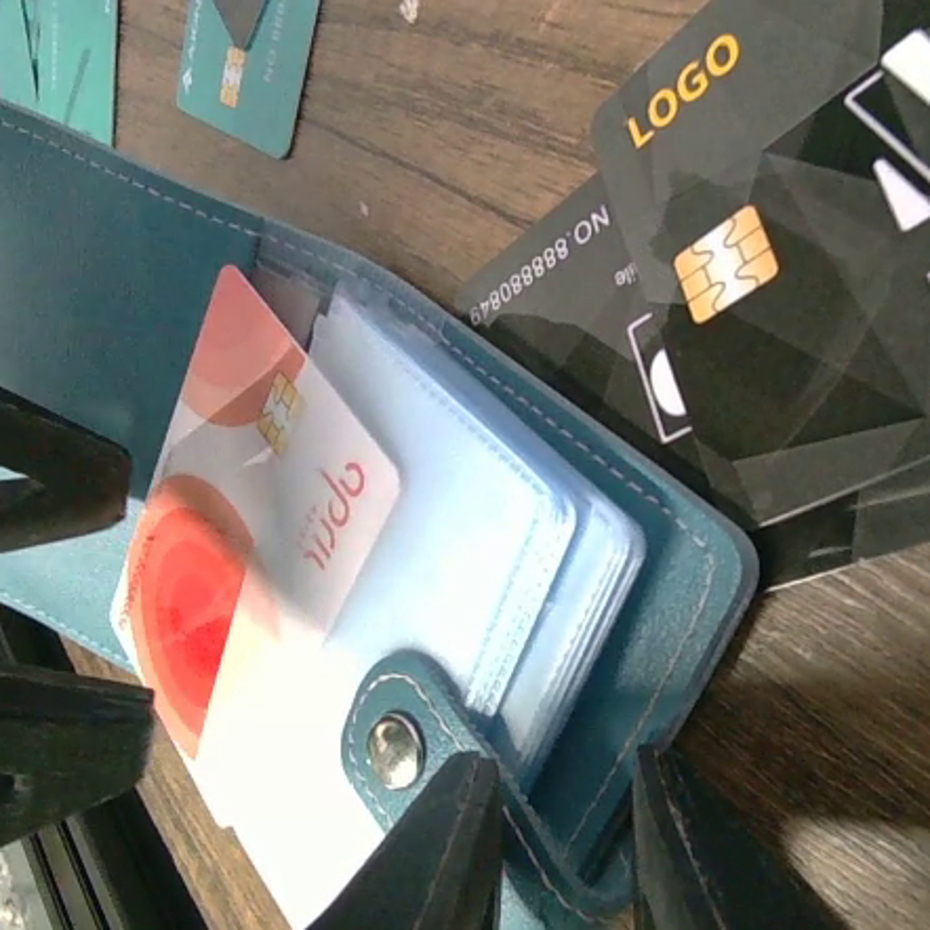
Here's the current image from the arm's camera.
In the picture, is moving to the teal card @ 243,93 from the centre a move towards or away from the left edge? towards
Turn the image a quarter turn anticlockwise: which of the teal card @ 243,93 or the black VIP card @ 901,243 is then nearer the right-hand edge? the black VIP card
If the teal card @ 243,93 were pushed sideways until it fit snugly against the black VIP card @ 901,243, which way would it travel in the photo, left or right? right
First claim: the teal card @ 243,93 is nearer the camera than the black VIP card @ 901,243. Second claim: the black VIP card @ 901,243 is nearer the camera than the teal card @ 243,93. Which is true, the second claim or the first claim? the second claim
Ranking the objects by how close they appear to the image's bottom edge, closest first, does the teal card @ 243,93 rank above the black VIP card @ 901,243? no
